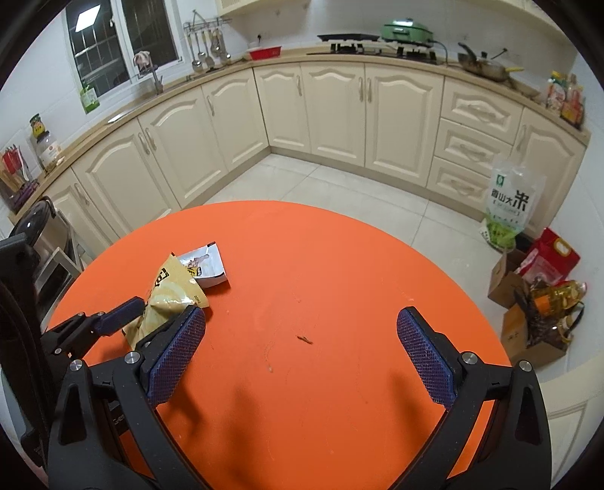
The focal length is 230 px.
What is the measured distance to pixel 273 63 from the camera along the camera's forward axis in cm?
107.4

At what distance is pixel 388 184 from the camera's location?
49.97 inches

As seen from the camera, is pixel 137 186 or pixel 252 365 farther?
pixel 137 186

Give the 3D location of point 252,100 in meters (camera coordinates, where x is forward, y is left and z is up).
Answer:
(1.294, 0.304, 0.929)

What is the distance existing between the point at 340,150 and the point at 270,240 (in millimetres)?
1250

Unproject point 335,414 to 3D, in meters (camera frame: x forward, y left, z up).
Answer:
(0.113, -0.022, -0.105)

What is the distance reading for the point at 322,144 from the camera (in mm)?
1340

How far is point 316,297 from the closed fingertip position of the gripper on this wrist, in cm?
4.3

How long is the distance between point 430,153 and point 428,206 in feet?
0.984

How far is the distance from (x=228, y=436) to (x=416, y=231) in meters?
1.127

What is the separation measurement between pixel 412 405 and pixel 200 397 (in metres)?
0.141

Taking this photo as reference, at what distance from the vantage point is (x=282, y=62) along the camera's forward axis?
104.1 centimetres

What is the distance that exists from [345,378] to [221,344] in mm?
89

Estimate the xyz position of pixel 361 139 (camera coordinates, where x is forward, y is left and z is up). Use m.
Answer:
(1.165, -0.345, 0.572)

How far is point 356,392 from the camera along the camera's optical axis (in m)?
0.121

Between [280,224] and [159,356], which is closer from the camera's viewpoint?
[159,356]

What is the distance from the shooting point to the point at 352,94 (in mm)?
990

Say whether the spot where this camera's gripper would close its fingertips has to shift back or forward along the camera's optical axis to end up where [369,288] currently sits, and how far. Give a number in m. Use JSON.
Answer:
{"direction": "forward", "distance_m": 0.040}

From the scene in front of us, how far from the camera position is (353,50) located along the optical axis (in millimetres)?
907

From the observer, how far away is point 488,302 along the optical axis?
735 millimetres

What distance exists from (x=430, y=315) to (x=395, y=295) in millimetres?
32

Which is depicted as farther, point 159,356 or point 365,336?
point 365,336

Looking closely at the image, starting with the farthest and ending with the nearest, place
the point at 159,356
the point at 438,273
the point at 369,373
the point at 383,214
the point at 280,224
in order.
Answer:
the point at 383,214
the point at 280,224
the point at 438,273
the point at 369,373
the point at 159,356

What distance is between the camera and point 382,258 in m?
0.185

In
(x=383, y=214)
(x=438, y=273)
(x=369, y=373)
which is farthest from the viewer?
(x=383, y=214)

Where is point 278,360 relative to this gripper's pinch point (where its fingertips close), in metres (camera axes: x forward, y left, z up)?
(0.012, 0.015, -0.042)

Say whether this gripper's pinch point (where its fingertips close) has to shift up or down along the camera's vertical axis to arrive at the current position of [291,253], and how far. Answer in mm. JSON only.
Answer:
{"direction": "up", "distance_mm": 28}
